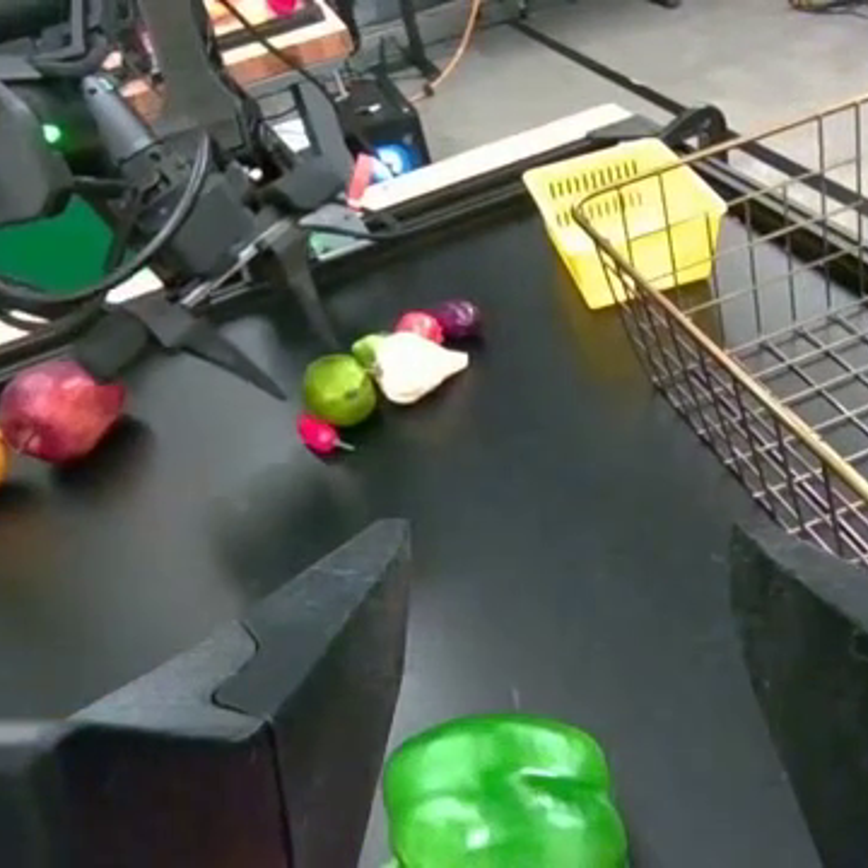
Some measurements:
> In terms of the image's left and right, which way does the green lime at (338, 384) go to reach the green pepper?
right
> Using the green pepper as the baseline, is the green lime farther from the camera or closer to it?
farther
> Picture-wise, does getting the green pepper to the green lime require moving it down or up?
up
